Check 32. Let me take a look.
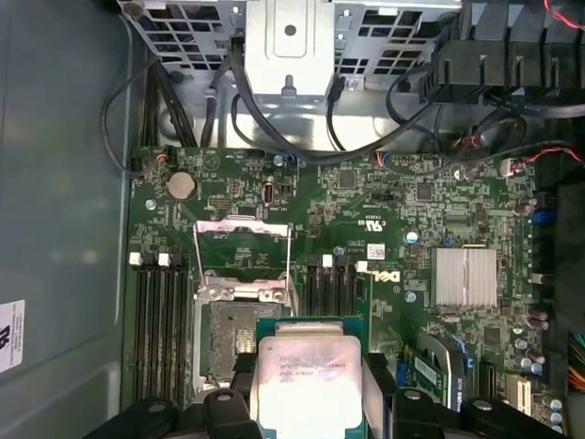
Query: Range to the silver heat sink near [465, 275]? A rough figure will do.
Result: 27 centimeters
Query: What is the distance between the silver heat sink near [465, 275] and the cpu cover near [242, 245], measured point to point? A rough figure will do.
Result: 16 centimeters
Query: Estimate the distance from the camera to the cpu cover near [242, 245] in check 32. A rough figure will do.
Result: 28 centimeters
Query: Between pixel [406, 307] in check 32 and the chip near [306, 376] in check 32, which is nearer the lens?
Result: the chip near [306, 376] in check 32
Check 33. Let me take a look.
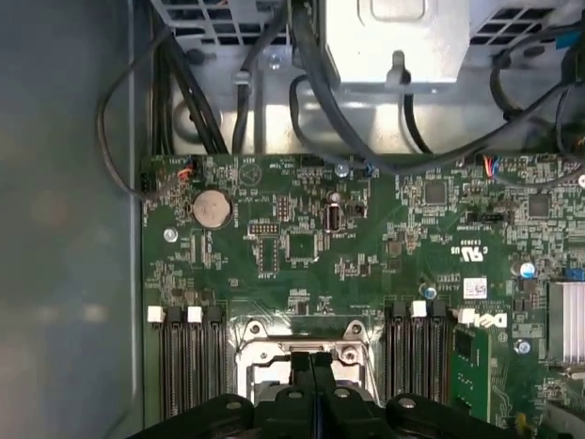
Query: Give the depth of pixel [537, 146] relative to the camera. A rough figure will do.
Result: 22 centimeters
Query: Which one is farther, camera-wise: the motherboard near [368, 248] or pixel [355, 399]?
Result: the motherboard near [368, 248]
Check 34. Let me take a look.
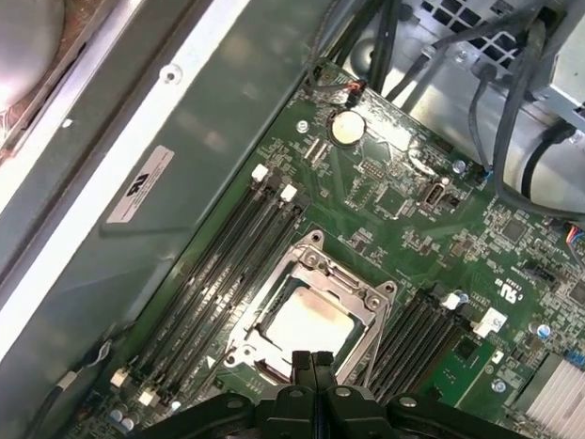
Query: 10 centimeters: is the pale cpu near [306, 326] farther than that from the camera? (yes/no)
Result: yes
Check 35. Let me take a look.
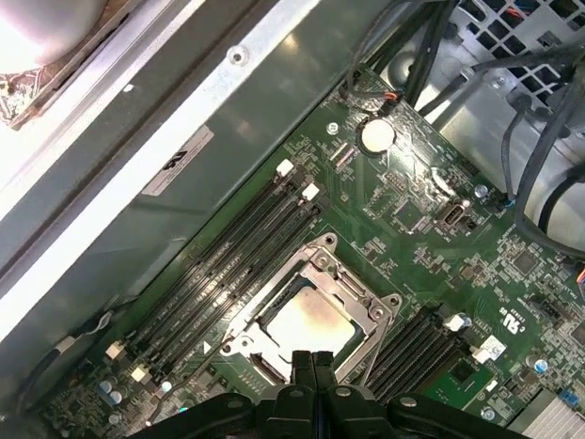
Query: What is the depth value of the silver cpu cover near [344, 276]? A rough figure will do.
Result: 23 centimeters
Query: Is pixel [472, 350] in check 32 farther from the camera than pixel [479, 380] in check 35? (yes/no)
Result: yes
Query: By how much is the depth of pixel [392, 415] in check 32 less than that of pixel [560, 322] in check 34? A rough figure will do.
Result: 13 centimeters
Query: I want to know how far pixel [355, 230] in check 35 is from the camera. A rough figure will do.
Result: 23 centimeters
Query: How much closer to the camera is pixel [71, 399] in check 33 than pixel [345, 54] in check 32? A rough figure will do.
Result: 12 centimeters
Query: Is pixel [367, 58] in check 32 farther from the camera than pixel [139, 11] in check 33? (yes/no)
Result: yes
